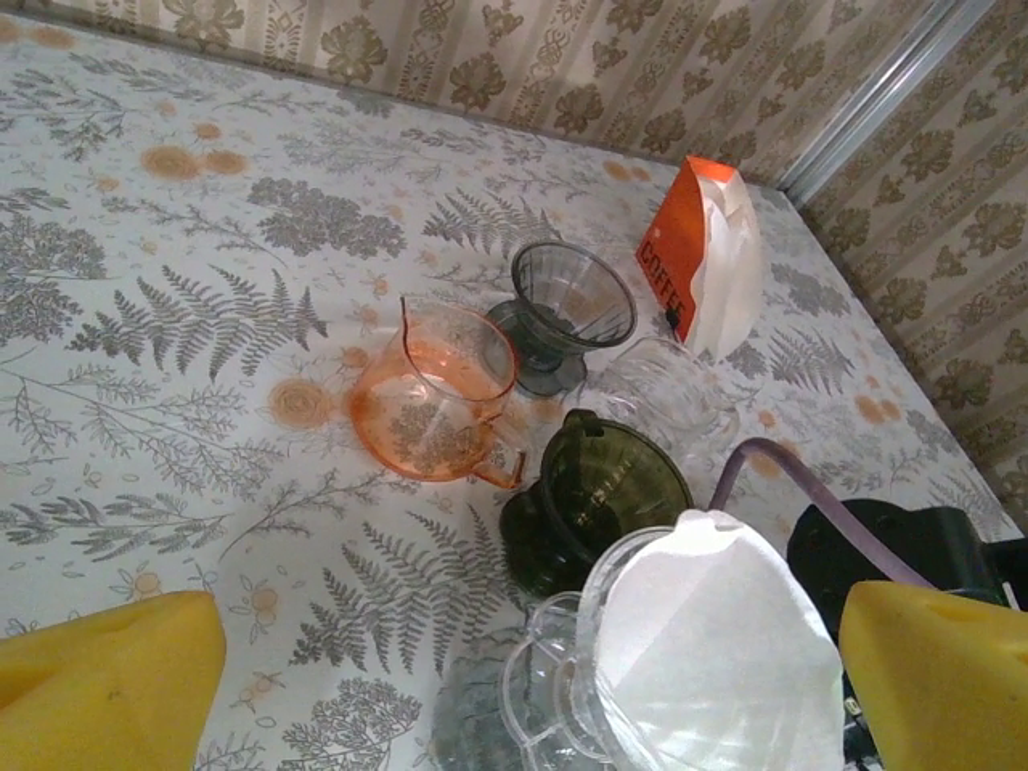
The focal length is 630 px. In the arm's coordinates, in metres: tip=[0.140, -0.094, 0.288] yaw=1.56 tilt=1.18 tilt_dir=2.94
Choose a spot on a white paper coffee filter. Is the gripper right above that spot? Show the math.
White paper coffee filter: at (718, 665)
Spot straight below the gripper: below the picture
Error right in the picture: about 0.125 m
Error up in the picture: about 0.032 m
Picture right, in the arm's axes = (cos(yaw), sin(yaw)) = (cos(1.56), sin(1.56)) = (0.011, 1.000)
Picture up, in the arm's axes = (-sin(yaw), cos(yaw)) = (-1.000, 0.011)
Move = error right * picture right + error up * picture up = 0.125 * (0.011, 1.000) + 0.032 * (-1.000, 0.011) = (-0.031, 0.125) m
Target = tip + move = (0.140, -0.094) + (-0.031, 0.125) = (0.109, 0.031) m
Length of the move = sqrt((-0.031)^2 + 0.125^2) = 0.129 m
Lined up (within 0.02 m)? 0.129 >= 0.02, so no
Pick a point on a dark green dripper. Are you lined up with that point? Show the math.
Dark green dripper: at (607, 482)
Spot straight below the gripper: below the picture
Error right in the picture: about 0.162 m
Error up in the picture: about 0.181 m
Picture right, in the arm's axes = (cos(yaw), sin(yaw)) = (cos(1.56), sin(1.56)) = (0.011, 1.000)
Picture up, in the arm's axes = (-sin(yaw), cos(yaw)) = (-1.000, 0.011)
Move = error right * picture right + error up * picture up = 0.162 * (0.011, 1.000) + 0.181 * (-1.000, 0.011) = (-0.179, 0.164) m
Target = tip + move = (0.140, -0.094) + (-0.179, 0.164) = (-0.039, 0.070) m
Length of the move = sqrt((-0.179)^2 + 0.164^2) = 0.243 m
Lined up (within 0.02 m)? 0.243 >= 0.02, so no
